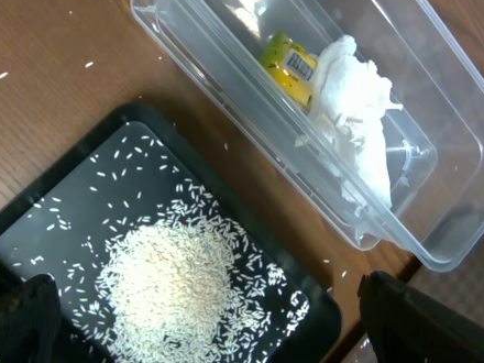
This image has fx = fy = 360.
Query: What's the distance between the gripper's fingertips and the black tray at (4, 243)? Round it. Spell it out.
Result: Twenty-four centimetres
